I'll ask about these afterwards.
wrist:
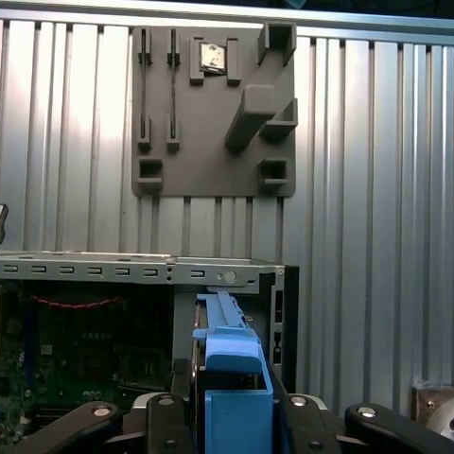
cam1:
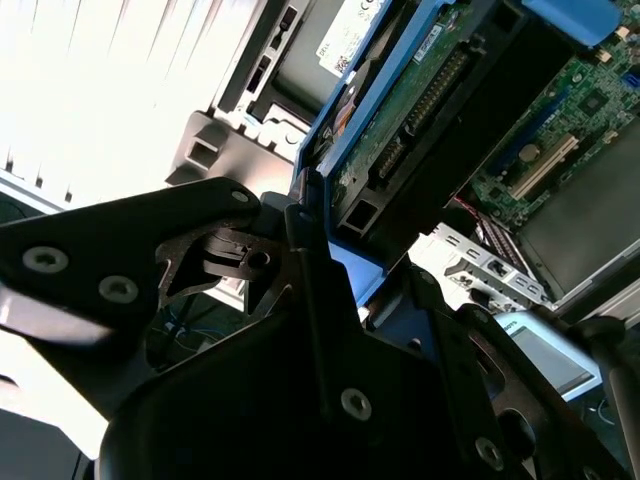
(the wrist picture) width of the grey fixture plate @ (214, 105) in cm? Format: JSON {"answer_cm": 20.0}
